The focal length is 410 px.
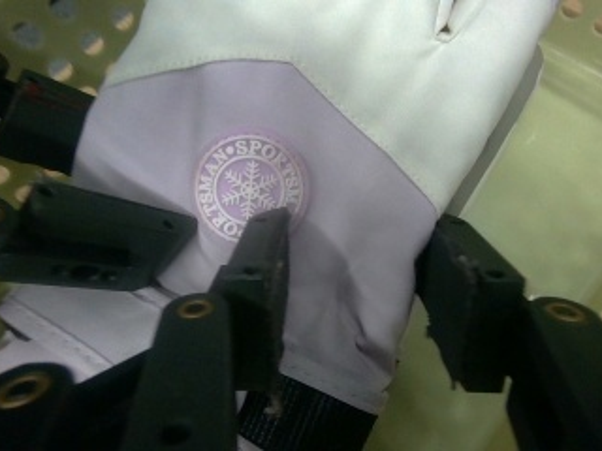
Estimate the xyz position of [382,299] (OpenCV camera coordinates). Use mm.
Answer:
(18, 16, 88)

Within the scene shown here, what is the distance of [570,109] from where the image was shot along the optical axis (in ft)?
0.566

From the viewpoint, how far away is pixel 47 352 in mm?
92

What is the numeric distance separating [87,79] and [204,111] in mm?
97

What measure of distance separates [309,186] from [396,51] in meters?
0.035

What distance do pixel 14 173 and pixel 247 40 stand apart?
0.391 feet

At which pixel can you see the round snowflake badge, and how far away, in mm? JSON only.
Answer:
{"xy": [251, 188], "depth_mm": 93}

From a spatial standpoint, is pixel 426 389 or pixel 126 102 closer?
pixel 126 102

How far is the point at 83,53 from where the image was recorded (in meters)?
0.154

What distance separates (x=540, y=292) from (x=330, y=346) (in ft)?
0.337

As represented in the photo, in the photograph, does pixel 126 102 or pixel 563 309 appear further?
pixel 126 102

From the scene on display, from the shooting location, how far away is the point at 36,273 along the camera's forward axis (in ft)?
0.239

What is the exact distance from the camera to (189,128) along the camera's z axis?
9.5 centimetres

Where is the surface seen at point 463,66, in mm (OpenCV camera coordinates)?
(35, -35, 88)

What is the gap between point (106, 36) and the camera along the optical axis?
0.513 ft

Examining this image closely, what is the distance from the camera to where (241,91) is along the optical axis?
0.090 m

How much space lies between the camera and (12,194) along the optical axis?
0.160 metres

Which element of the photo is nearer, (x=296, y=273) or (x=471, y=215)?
(x=296, y=273)
